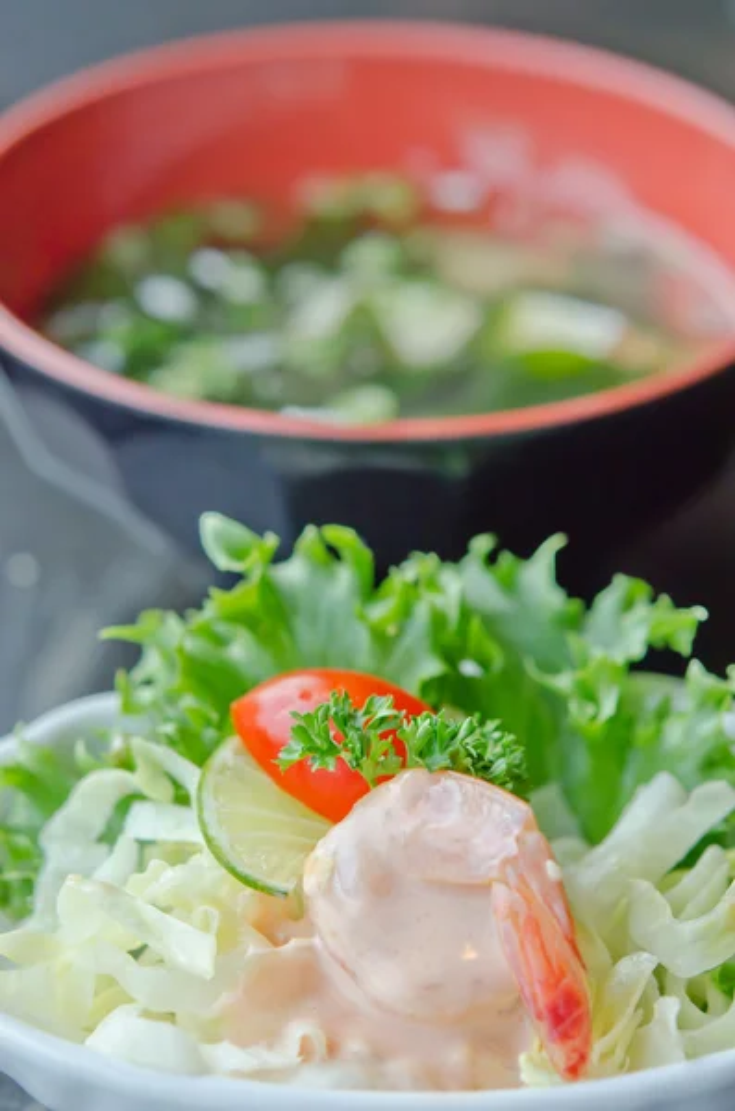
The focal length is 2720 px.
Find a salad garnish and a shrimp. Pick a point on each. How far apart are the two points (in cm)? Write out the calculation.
Salad garnish: pixel (402, 743), depth ≈ 42.8 cm
Shrimp: pixel (452, 910), depth ≈ 40.5 cm
Offset in the image plane ≈ 2.4 cm
Depth offset = 42.8 - 40.5 = 2.3 cm
Total distance = √(offset in the image plane² + depth offset²) = √(2.4² + 2.3²) = 3.3 cm
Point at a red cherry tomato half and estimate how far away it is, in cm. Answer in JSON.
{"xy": [278, 723], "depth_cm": 43.3}
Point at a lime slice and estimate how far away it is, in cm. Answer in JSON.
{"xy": [254, 823], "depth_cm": 42.7}
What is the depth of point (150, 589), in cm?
56.5
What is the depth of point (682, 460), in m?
0.514
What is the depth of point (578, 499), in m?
0.507
